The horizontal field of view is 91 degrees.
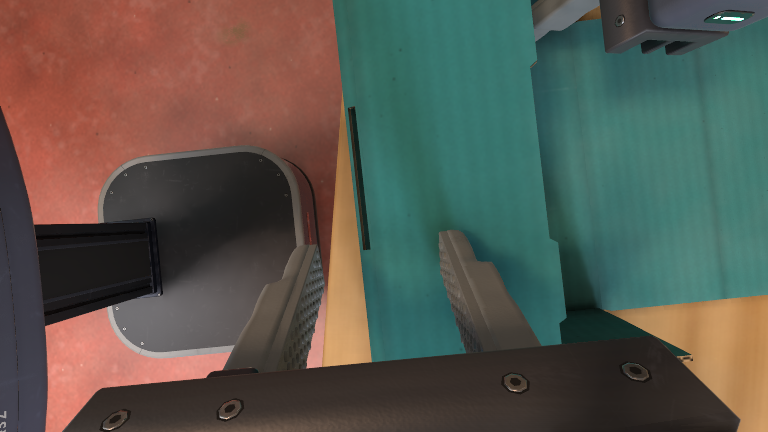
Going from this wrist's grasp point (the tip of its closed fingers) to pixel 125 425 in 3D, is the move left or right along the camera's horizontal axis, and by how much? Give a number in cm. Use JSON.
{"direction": "left", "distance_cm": 4.4}

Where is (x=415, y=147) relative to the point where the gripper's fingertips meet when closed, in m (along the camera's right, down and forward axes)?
(0.016, -0.049, 0.007)

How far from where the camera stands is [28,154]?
3.759 feet

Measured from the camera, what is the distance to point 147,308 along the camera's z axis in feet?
2.886

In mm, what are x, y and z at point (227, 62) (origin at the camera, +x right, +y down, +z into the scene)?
(-469, -460, 1134)

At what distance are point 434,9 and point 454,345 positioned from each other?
148 millimetres

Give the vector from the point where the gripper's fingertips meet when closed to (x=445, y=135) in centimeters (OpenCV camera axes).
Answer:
(2.9, -5.3, 0.3)

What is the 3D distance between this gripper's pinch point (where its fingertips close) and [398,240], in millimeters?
15

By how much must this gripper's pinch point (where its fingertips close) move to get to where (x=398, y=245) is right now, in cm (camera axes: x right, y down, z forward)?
(0.8, -0.5, 1.0)

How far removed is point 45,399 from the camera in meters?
0.285

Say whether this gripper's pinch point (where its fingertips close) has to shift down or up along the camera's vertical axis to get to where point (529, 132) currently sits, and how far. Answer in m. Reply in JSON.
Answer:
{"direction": "up", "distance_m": 0.053}

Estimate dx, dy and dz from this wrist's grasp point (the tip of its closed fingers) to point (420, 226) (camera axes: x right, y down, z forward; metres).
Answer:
(0.018, -0.013, 0.007)

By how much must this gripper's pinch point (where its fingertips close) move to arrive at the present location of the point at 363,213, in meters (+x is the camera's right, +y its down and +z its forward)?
(-0.009, -0.019, 0.032)

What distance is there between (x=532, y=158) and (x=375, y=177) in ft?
0.224

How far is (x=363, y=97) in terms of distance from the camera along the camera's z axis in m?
0.176

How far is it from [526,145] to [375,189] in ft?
0.223

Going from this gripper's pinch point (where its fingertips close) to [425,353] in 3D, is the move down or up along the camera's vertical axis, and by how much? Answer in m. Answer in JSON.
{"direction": "down", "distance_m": 0.044}

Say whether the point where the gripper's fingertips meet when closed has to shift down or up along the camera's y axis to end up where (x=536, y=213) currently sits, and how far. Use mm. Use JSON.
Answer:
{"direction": "up", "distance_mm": 19}

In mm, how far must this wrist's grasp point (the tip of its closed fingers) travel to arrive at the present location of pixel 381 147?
51

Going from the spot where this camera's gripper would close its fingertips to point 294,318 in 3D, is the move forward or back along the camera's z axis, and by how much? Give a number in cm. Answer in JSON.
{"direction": "back", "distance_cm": 4.9}
